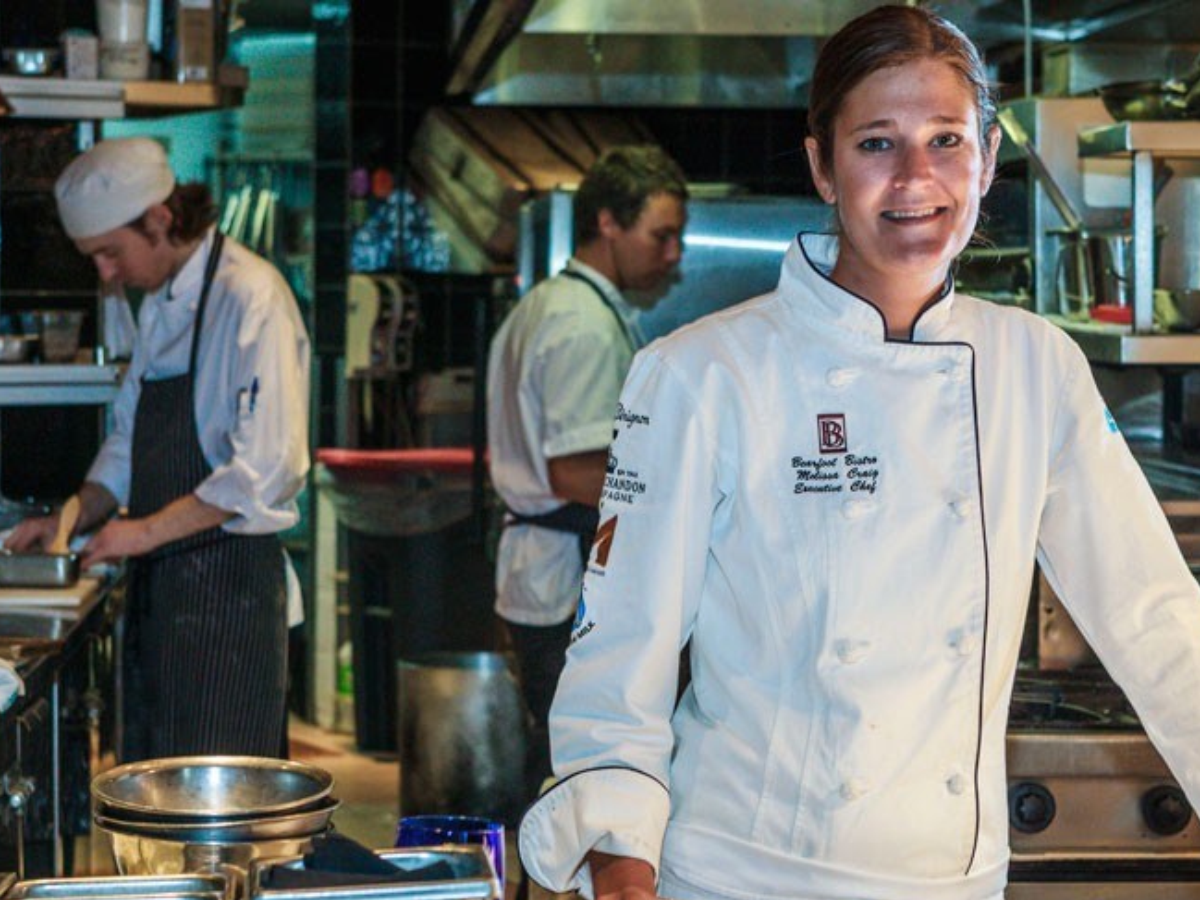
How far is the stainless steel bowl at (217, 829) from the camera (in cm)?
205.7
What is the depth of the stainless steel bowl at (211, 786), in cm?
218.9
